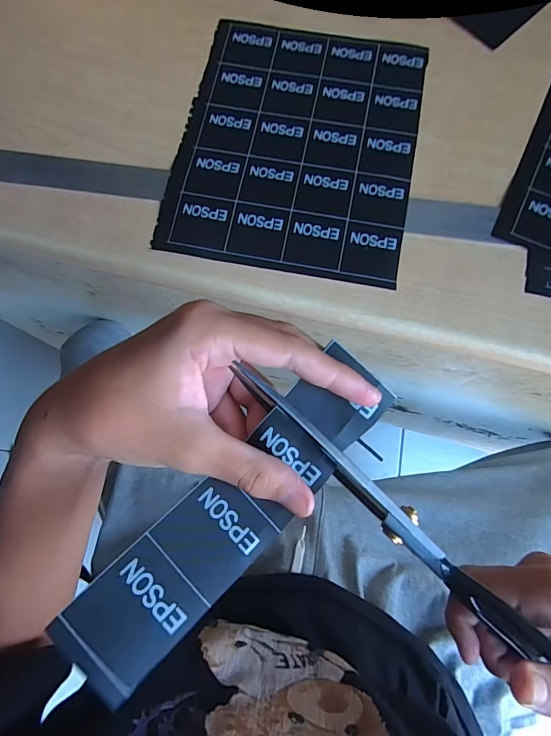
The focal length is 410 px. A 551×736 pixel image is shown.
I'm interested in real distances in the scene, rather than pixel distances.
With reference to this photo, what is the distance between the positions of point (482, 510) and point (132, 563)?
16.93 inches

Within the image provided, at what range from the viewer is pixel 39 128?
1.033ft

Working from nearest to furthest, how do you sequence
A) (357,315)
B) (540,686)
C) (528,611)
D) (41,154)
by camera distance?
(540,686), (528,611), (357,315), (41,154)

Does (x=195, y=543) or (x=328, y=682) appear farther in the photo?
(x=328, y=682)

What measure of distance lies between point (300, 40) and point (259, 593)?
45.7cm

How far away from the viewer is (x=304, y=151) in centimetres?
30.8

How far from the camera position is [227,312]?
0.569ft

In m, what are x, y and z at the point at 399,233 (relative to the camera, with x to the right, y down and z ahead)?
(0.087, -0.093, 0.289)

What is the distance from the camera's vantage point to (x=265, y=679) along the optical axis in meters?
0.278

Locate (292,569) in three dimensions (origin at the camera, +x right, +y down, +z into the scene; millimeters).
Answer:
(16, 187, 384)

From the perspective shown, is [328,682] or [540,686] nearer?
[540,686]

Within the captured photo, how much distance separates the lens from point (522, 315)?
27.4 centimetres

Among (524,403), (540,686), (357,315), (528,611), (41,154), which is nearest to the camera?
(540,686)

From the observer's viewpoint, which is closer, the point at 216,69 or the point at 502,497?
the point at 216,69

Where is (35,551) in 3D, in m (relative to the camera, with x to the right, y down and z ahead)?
(-0.129, 0.099, 0.223)

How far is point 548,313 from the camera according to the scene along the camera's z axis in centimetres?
27.4

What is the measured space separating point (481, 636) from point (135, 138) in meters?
0.393

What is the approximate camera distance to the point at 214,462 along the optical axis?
0.567ft

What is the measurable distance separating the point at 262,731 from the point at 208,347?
8.91 inches

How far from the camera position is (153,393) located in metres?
0.170

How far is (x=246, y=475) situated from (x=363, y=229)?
0.198 meters

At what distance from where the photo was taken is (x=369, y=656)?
33.7 centimetres

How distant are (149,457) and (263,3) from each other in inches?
14.99
